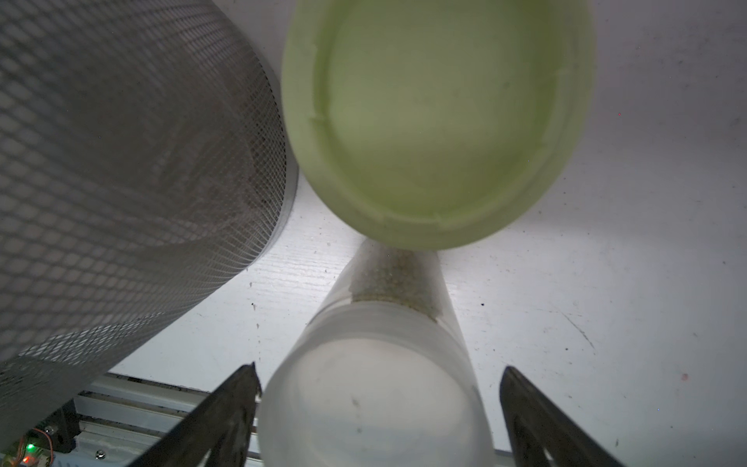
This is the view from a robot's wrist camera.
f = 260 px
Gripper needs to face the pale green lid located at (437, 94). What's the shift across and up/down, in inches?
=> Roughly 0.6 inches right and 3.4 inches up.
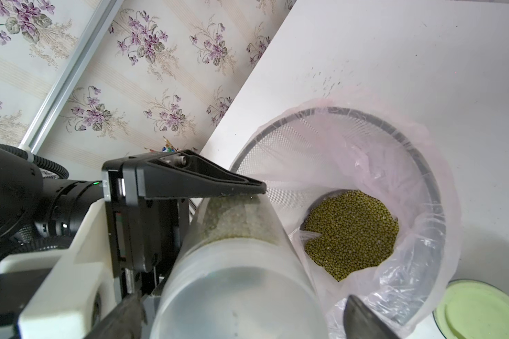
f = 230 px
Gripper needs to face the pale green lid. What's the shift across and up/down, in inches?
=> Roughly 10.9 inches right and 6.7 inches down.
